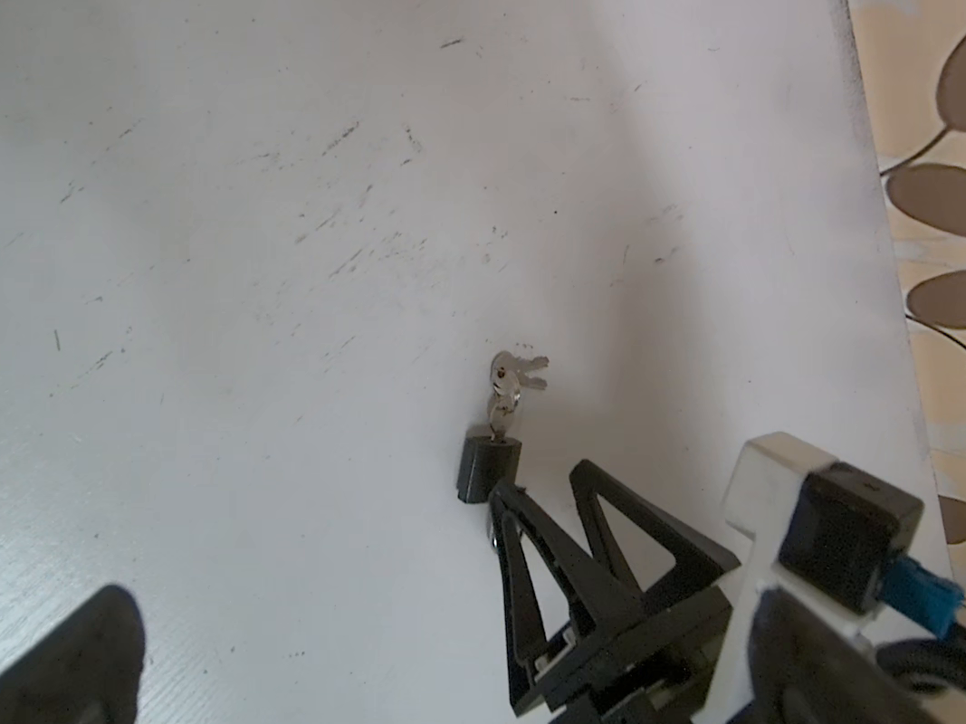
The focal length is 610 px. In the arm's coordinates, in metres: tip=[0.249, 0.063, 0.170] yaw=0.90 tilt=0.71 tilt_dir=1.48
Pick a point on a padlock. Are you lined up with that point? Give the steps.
Padlock: at (488, 470)
Where the gripper would land if lowered vertically: (186, 389)
Gap right in the image: about 0.133 m
Gap up in the image: about -0.057 m
Image right, in the arm's axes = (cos(yaw), sin(yaw)) = (cos(0.90), sin(0.90)) = (0.622, 0.783)
Image up, in the arm's axes = (-sin(yaw), cos(yaw)) = (-0.783, 0.622)
Move = gap right * image right + gap up * image up = 0.133 * (0.622, 0.783) + (-0.057) * (-0.783, 0.622) = (0.127, 0.069) m
Goal = tip + move = (0.249, 0.063) + (0.127, 0.069) = (0.376, 0.132) m
Length of the move = sqrt(0.127^2 + 0.069^2) = 0.145 m
Lined up (within 0.02 m)? 0.145 >= 0.02, so no
